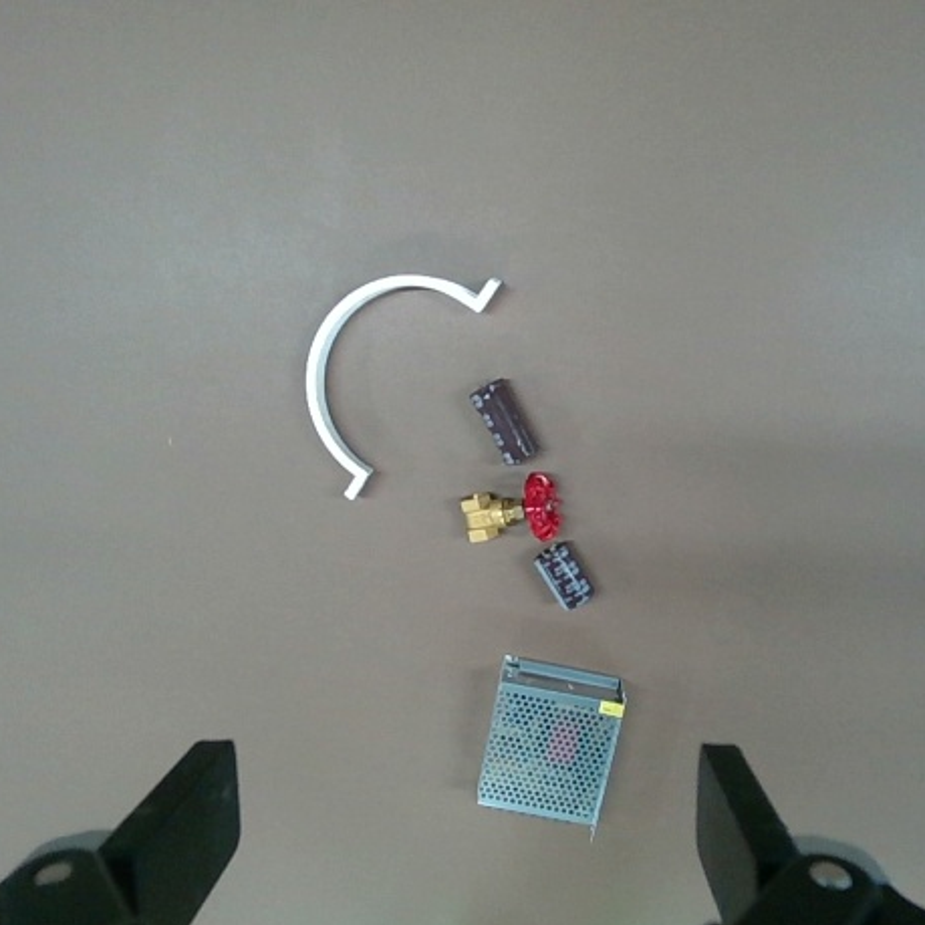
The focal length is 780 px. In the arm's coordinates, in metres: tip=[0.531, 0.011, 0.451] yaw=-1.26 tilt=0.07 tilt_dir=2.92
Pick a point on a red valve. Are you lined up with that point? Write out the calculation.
Red valve: at (539, 488)
Going straight down, the gripper lands at: (522, 492)
Error right in the picture ~ 0.012 m
Error up in the picture ~ 0.002 m
Picture right, in the arm's axes = (cos(yaw), sin(yaw)) = (cos(-1.26), sin(-1.26)) = (0.306, -0.952)
Picture up, in the arm's axes = (-sin(yaw), cos(yaw)) = (0.952, 0.306)
Move = error right * picture right + error up * picture up = 0.012 * (0.306, -0.952) + 0.002 * (0.952, 0.306) = (0.006, -0.011) m
Goal = tip + move = (0.531, 0.011) + (0.006, -0.011) = (0.537, 0.000) m
Distance to move = sqrt(0.006**2 + (-0.011)**2) = 0.013 m
Lined up (within 0.02 m)? 0.013 < 0.02, so yes
